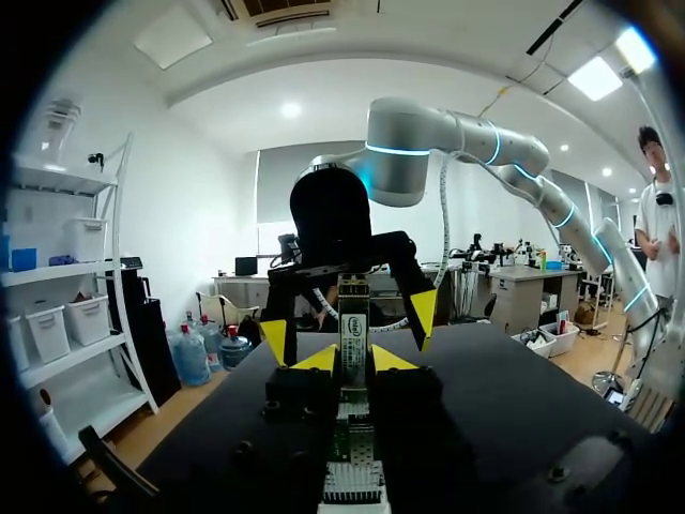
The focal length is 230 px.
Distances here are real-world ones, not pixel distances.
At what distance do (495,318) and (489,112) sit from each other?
89.78 inches

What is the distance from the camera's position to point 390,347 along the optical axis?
0.533 metres

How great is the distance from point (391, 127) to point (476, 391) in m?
0.442

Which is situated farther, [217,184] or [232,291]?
[232,291]

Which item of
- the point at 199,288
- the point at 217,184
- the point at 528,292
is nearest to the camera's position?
the point at 528,292

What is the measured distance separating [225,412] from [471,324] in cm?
67.5

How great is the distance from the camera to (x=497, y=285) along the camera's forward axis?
68.60 inches

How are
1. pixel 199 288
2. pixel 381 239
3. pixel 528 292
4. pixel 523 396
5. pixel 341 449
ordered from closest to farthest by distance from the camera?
pixel 341 449
pixel 381 239
pixel 523 396
pixel 528 292
pixel 199 288

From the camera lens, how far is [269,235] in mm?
3016

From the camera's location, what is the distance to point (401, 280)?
0.174m

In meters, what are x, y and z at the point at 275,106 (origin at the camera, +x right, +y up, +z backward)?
(-0.832, 1.665, -1.891)

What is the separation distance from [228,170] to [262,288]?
70.46 inches

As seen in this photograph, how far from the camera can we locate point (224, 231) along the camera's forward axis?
2646 millimetres

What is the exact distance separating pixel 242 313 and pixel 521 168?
219.0 cm

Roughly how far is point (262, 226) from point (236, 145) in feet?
4.262

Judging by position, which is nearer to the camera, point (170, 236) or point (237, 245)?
point (170, 236)

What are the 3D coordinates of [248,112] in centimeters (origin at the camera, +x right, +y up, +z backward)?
(-115.3, 164.5, -189.1)

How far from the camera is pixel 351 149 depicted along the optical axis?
2901 mm

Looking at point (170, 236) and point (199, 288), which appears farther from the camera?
point (199, 288)

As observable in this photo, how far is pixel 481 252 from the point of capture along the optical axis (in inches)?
77.27

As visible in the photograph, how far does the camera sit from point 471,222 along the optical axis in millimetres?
2816

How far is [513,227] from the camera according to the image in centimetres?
274.8

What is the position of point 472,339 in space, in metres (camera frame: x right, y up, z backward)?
(0.318, -0.208, -0.515)
